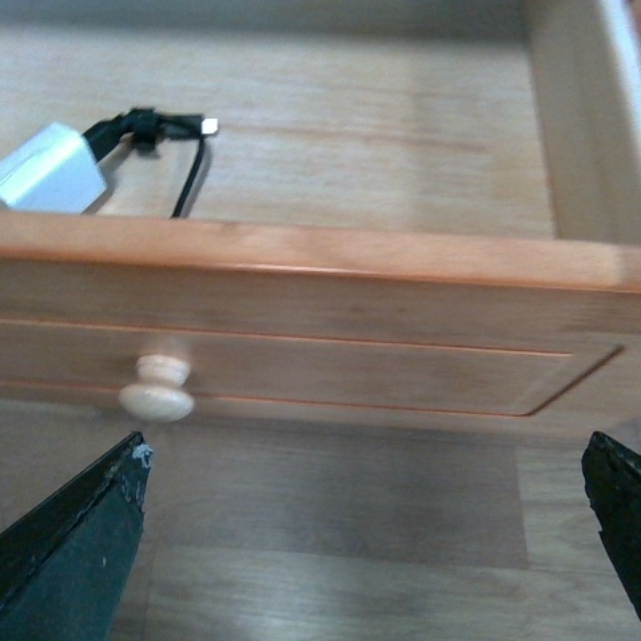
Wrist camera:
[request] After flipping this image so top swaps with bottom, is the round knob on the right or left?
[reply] Left.
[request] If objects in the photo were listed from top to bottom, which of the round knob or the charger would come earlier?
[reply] The charger.
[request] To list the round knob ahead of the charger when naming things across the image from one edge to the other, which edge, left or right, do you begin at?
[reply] Right.
